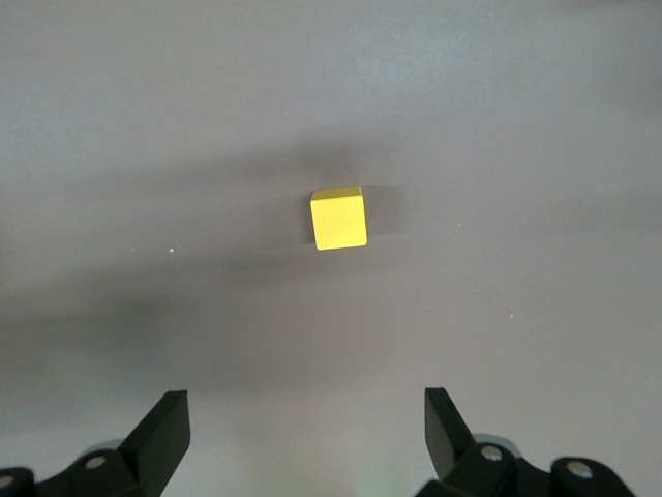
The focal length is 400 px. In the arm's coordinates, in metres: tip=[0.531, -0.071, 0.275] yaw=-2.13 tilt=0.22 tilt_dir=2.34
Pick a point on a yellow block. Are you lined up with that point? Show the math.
Yellow block: at (338, 220)
Where the gripper would land: (332, 233)
Offset right in the picture ≈ 0.006 m
Offset up in the picture ≈ 0.013 m
Picture right, in the arm's axes = (cos(yaw), sin(yaw)) = (cos(-2.13), sin(-2.13)) = (-0.531, -0.848)
Picture up, in the arm's axes = (-sin(yaw), cos(yaw)) = (0.848, -0.531)
Move = offset right × picture right + offset up × picture up = 0.006 × (-0.531, -0.848) + 0.013 × (0.848, -0.531) = (0.008, -0.012) m
Target = tip + move = (0.531, -0.071) + (0.008, -0.012) = (0.539, -0.083) m
Length of the move = √(0.008² + (-0.012)²) = 0.014 m
Lined up (within 0.02 m)? 0.014 < 0.02, so yes
